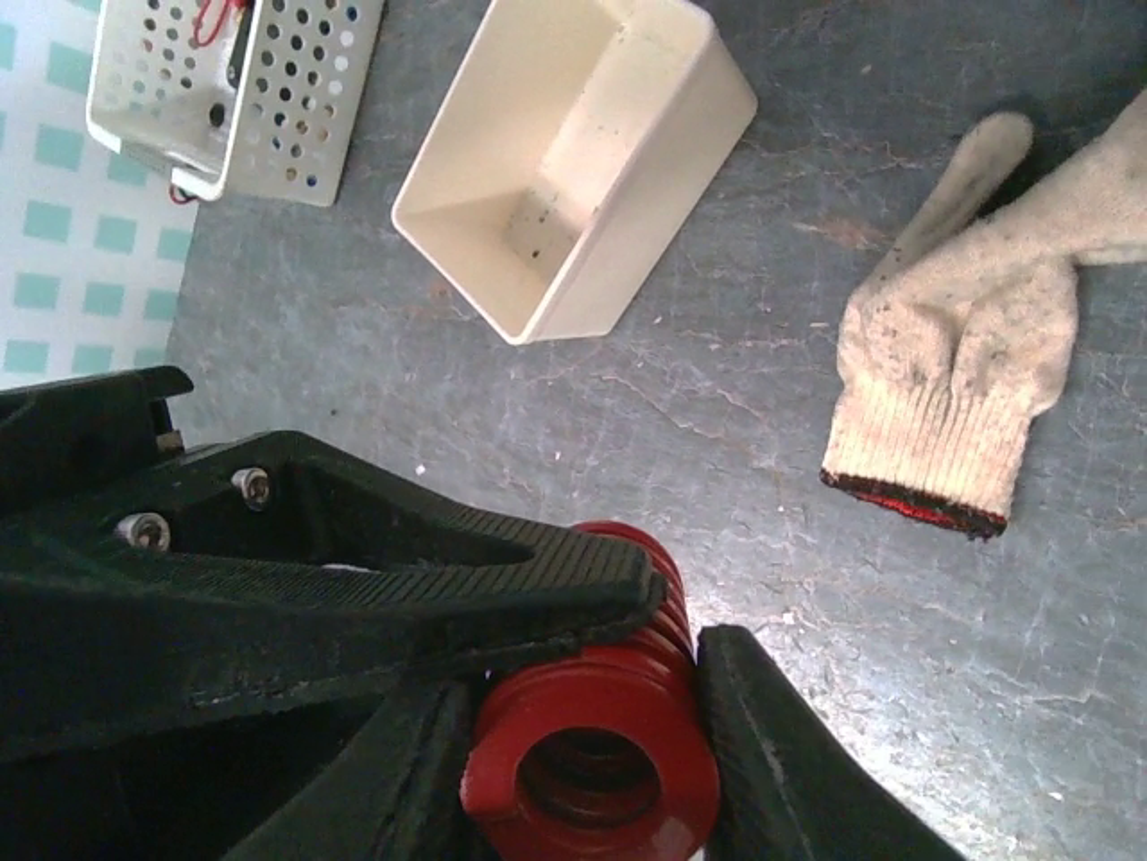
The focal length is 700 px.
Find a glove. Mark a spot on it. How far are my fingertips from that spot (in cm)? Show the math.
Where the fingertips would meet: at (575, 667), depth ≈ 9.6 cm
Glove: at (957, 332), depth ≈ 24.4 cm
Ahead = object depth − fingertip depth = 24.4 − 9.6 = 14.8 cm
Right of the fingertips ≈ 13.7 cm
Down from the fingertips ≈ -6.6 cm
Distance = √(ahead² + right² + down²) = √(14.8² + 13.7² + (-6.6)²) = 21.2 cm
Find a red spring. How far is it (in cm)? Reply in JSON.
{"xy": [592, 763], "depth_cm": 8.9}
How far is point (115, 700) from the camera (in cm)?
7.8
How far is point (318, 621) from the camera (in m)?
0.078
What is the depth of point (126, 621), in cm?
7.8
